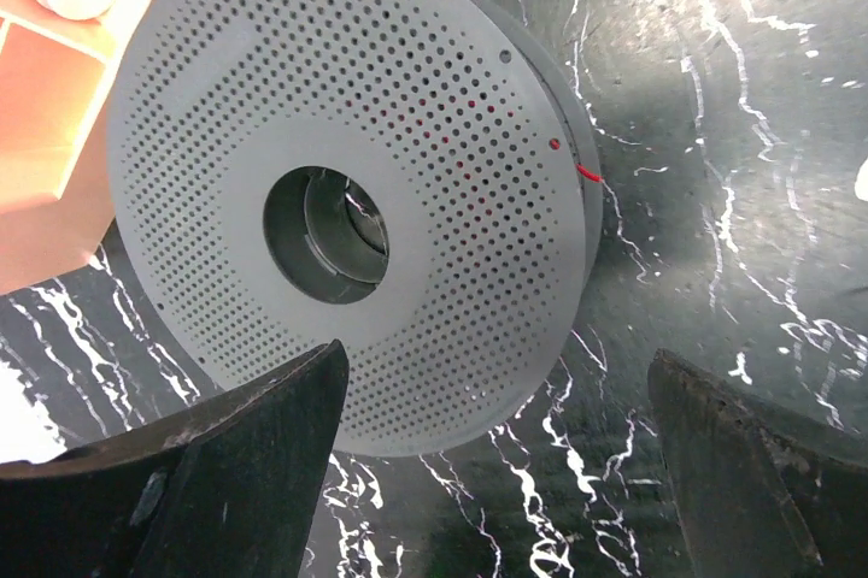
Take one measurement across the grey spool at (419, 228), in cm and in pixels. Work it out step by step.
Physical span ≈ 20.5 cm
Opposite edges: (121, 228), (598, 228)
Span in the image = 598 - 121 = 477 px
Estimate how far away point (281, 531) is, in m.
0.107
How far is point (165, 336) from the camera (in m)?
0.334
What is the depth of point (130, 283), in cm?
32.5
